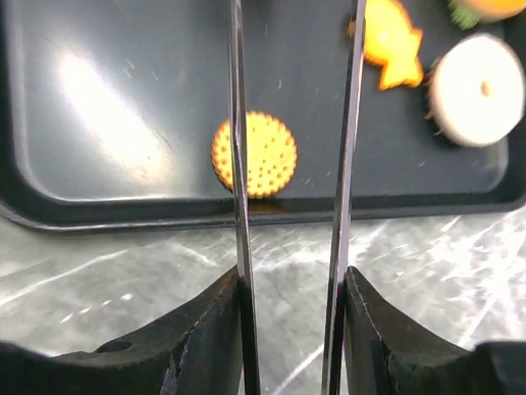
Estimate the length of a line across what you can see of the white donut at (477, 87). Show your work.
Real size ≈ 6.7 cm
Edges: (445, 55), (511, 128)
Size in pixels = √((511 − 445)² + (128 − 55)²) = 98 px
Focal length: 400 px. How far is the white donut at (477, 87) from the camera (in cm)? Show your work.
Depth = focal length × real size ÷ size in pixels = 400 × 6.7 ÷ 98 = 27.3 cm
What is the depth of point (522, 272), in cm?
31.5
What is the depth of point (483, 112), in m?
0.261
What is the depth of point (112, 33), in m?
0.207
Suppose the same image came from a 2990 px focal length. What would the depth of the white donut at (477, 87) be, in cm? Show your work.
Depth = focal length × real size ÷ size in pixels = 2990 × 6.7 ÷ 98 = 204.4 cm
